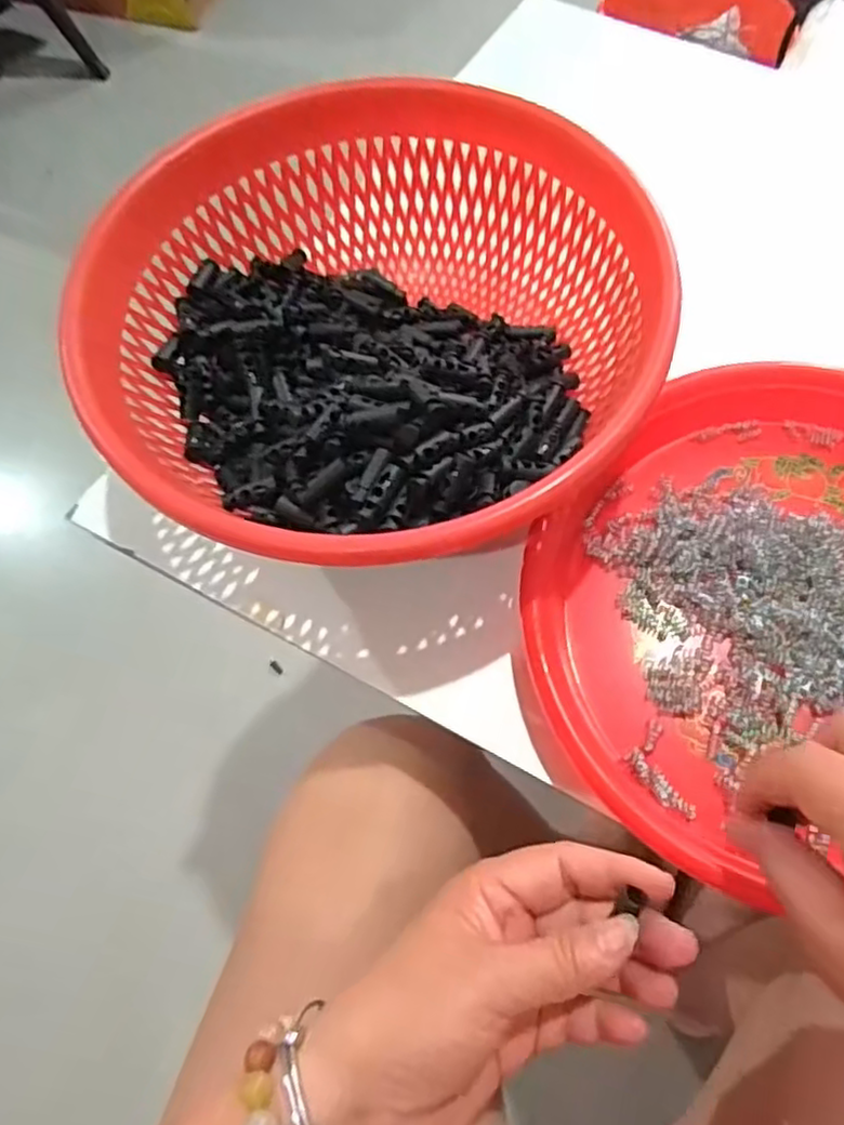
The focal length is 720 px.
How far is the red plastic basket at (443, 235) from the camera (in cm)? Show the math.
Opposite edges: (58, 320), (679, 320)
Actual size: about 30.1 cm
Size in pixels = 679 - 58 = 621 px
Depth = focal length * actual size / size in pixels = 720 * 30.1 / 621 = 34.9 cm
